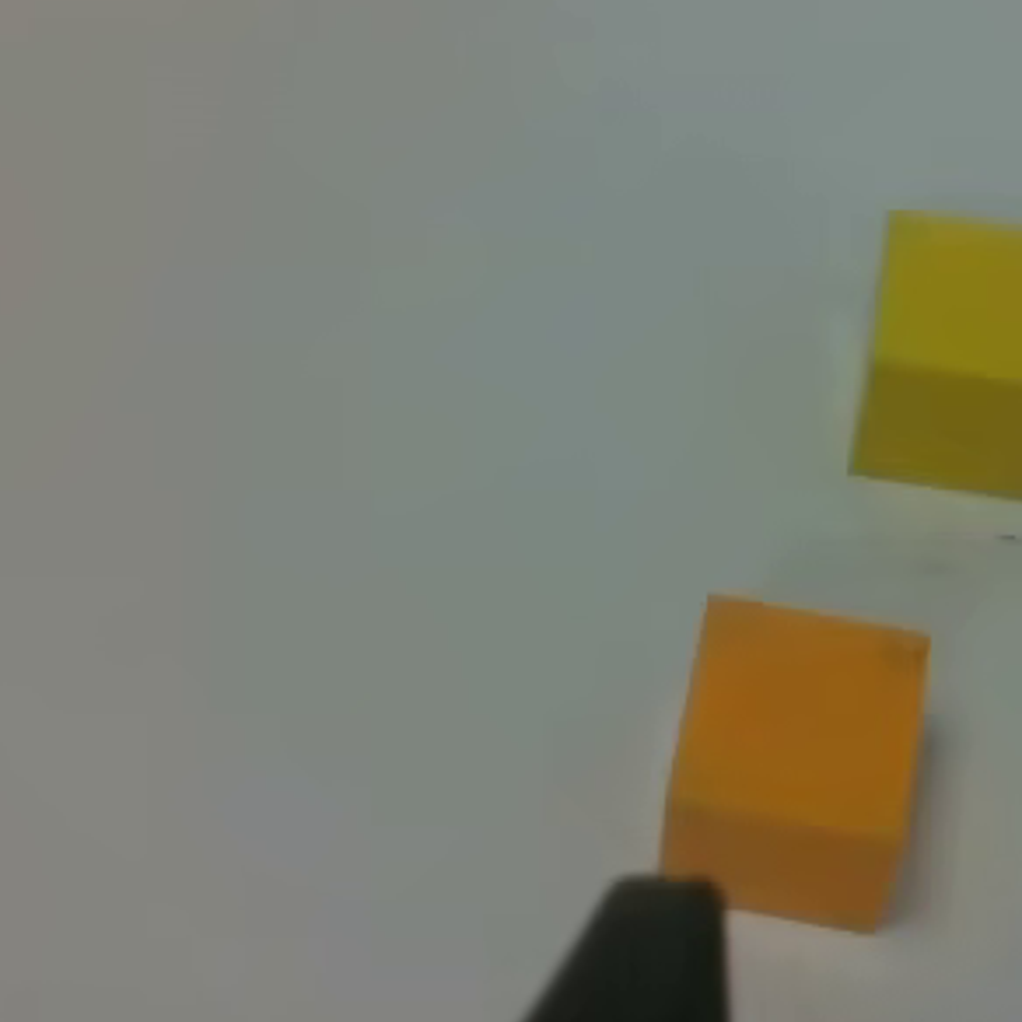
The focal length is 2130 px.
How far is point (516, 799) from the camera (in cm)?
38.3
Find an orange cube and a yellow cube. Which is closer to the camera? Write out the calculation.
Orange cube: at (803, 761), depth ≈ 35.3 cm
Yellow cube: at (967, 344), depth ≈ 41.1 cm
Compare the depths: 35.3 < 41.1
Answer: orange cube
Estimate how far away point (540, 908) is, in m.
0.371
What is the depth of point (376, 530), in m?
0.415
